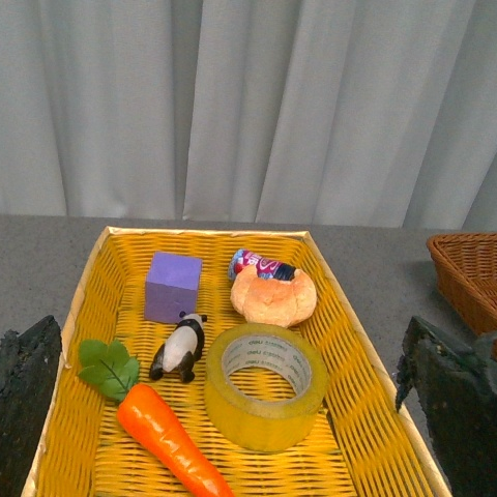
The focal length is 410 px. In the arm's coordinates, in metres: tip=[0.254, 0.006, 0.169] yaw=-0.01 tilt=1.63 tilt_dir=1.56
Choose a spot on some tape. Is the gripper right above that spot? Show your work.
Tape: at (265, 385)
Going straight down, the gripper lands: below the picture
Offset right in the picture ~ 0.076 m
Offset up in the picture ~ 0.237 m
Picture right, in the arm's axes = (cos(yaw), sin(yaw)) = (cos(-0.01), sin(-0.01)) = (1.000, -0.010)
Picture up, in the arm's axes = (-sin(yaw), cos(yaw)) = (0.010, 1.000)
Move = offset right * picture right + offset up * picture up = 0.076 * (1.000, -0.010) + 0.237 * (0.010, 1.000) = (0.078, 0.236) m
New position = tip + move = (0.254, 0.006) + (0.078, 0.236) = (0.332, 0.242) m
Length of the move = sqrt(0.078**2 + 0.236**2) = 0.249 m
Lined up (within 0.02 m)? 0.249 >= 0.02, so no
